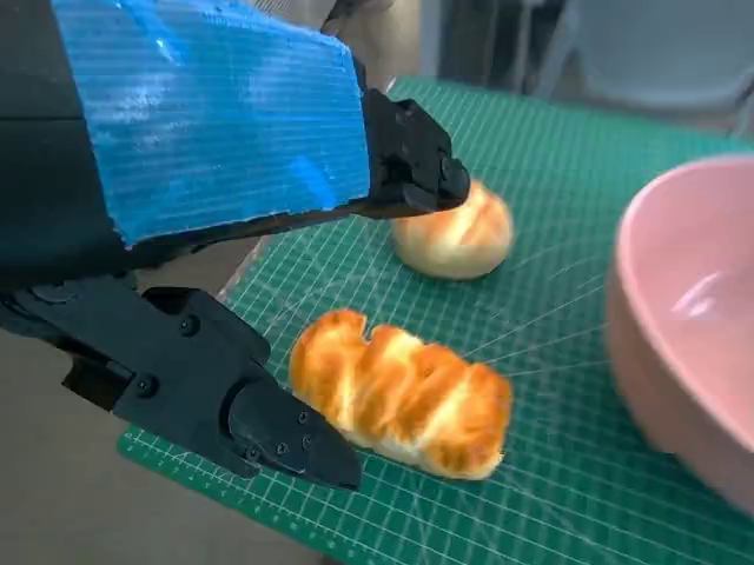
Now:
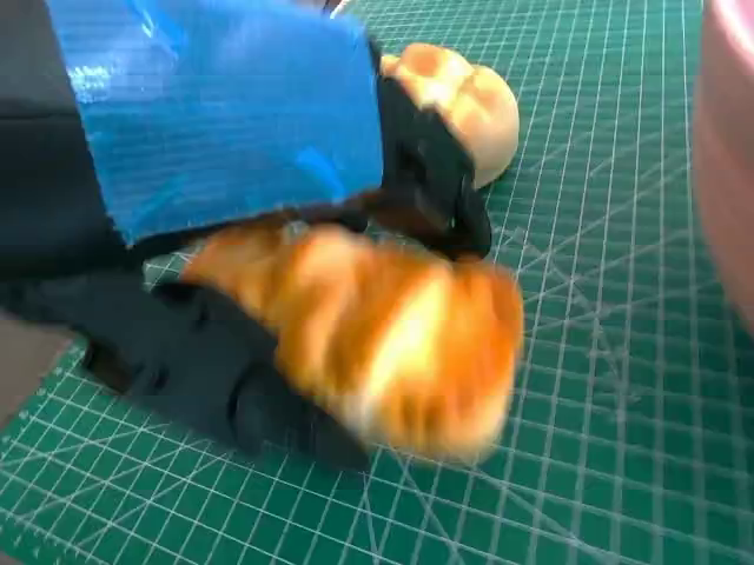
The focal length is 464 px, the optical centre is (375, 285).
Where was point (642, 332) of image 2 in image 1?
[569, 384]
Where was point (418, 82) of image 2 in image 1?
[458, 211]
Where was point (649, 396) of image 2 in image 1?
[569, 421]
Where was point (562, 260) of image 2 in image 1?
[528, 333]
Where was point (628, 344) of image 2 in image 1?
[561, 390]
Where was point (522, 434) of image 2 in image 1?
hidden
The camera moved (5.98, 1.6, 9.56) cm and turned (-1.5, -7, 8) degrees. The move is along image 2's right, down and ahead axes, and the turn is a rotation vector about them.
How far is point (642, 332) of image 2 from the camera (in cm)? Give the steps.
Match in image 1: (569, 384)
Lens distortion: small
With the camera's turn undone = (569, 384) rotated by (1.5, 7, -8) degrees = (650, 344)
Parallax in y = 344 − 332 = 12 px
Pixels from centre = 344 − 285 = 59 px
Depth = (focal length × move down − pixels from centre × move ahead) / parallax = (464 × 1.6 − 59 × 9.56) / 12 = (742.4 − 564.04) / 12 = 178.36 / 12 = 14.9 cm
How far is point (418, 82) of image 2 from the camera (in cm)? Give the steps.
Match in image 1: (458, 211)
Lens distortion: small
With the camera's turn undone = (458, 211) rotated by (1.5, 7, -8) degrees = (506, 181)
Parallax in y = 181 − 82 = 99 px
Pixels from centre = 181 − 285 = -104 px
Depth = (focal length × move down − pixels from centre × move ahead) / parallax = (464 × 1.6 − (-104) × 9.56) / 99 = (742.4 − (-994.24)) / 99 = 1736.64 / 99 = 17.5 cm
